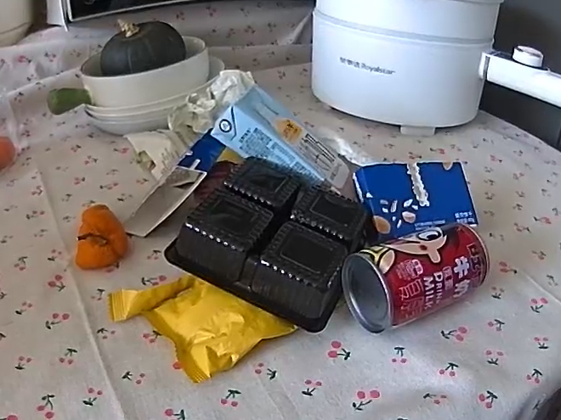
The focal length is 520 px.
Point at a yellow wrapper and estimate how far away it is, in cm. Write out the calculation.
Position in the image: (212, 328)
Edge pixels: (178, 361), (214, 287)
Size in the image = sqrt((214 - 178)^2 + (361 - 287)^2) = 82 px
Actual size ≈ 5.4 cm
Distance = focal length * actual size / size in the image = 520 * 5.4 / 82 = 34.2 cm
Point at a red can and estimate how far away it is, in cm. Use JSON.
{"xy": [405, 279], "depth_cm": 29.8}
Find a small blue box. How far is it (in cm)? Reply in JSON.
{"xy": [405, 198], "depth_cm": 38.7}
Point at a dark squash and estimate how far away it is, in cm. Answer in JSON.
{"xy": [146, 45], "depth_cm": 51.5}
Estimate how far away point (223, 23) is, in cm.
65.0
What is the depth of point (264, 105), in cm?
39.2
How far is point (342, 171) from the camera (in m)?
0.410
